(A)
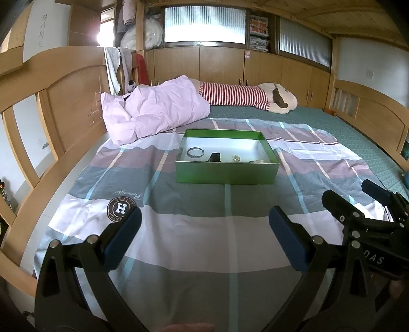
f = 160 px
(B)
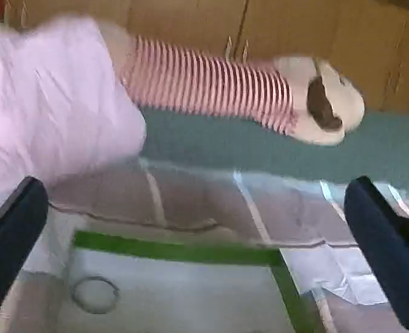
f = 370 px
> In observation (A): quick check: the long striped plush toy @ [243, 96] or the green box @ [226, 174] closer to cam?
The green box
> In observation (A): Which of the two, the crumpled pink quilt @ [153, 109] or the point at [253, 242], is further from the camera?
The crumpled pink quilt @ [153, 109]
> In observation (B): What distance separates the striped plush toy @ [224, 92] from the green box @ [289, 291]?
70.7 cm
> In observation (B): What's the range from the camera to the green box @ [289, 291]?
45.2 cm
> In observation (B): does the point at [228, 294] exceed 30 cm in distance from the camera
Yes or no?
Yes
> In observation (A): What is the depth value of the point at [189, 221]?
32.2 cm
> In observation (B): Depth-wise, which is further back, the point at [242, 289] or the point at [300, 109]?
The point at [300, 109]
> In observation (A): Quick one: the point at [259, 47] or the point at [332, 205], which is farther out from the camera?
The point at [259, 47]
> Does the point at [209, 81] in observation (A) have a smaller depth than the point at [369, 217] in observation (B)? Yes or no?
No
